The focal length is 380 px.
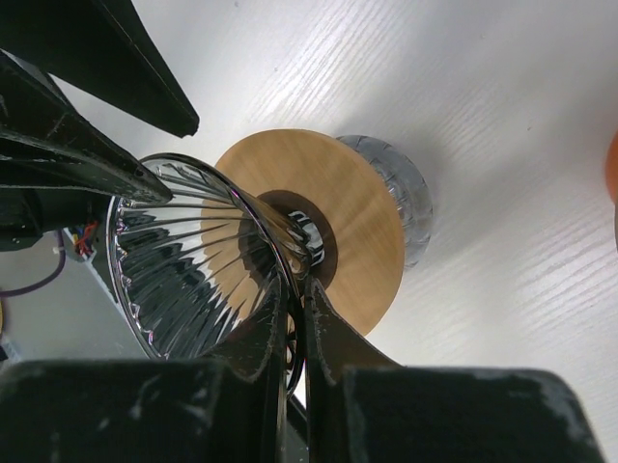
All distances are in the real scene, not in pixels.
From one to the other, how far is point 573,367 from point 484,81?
190 mm

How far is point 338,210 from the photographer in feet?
0.587

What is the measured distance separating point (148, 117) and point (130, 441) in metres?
0.128

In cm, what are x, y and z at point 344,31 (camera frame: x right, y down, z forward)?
(2.4, -14.1, 25.9)

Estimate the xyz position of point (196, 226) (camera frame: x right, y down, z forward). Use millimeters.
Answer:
(-55, -4, 185)

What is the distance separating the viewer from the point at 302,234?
0.185 meters

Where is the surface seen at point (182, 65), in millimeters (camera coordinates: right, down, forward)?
(-114, -152, 336)

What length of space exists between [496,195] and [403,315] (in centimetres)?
11.2

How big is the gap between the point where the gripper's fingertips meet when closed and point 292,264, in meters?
0.013

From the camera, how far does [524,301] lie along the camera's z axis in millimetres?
245

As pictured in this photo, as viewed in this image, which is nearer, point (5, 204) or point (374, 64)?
point (374, 64)

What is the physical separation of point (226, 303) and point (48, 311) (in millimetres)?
535

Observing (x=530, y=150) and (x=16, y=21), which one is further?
(x=530, y=150)

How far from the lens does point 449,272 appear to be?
26.5 cm

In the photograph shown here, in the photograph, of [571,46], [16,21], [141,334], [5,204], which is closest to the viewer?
[16,21]

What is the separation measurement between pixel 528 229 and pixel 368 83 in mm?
142

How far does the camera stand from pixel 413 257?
0.894ft

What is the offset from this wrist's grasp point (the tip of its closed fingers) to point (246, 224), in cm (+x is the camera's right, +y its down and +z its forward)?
(-2.7, -2.5, 3.7)

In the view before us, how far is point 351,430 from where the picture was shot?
0.032 metres

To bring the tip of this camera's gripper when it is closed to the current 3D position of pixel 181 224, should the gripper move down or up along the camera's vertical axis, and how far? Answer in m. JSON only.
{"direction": "up", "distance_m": 0.025}

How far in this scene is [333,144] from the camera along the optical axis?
0.175 m

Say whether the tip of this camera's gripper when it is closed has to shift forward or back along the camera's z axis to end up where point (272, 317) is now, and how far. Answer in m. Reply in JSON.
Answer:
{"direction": "back", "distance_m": 0.050}

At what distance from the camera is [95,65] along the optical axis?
11.3 cm

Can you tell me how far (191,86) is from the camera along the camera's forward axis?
1.106 feet

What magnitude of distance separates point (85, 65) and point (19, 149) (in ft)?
0.104

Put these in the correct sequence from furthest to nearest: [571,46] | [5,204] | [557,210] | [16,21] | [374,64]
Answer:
[5,204]
[374,64]
[557,210]
[571,46]
[16,21]

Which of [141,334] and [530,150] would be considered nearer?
[141,334]
